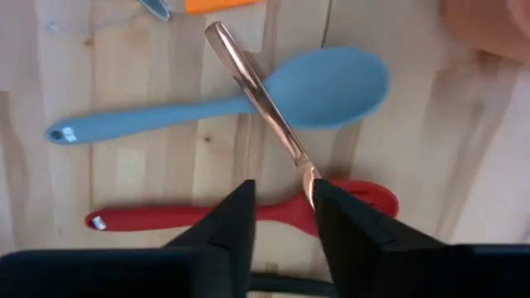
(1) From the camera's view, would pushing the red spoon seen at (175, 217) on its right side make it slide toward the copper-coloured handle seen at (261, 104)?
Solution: no
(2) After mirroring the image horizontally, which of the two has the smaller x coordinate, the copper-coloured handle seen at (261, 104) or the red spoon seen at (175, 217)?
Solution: the copper-coloured handle
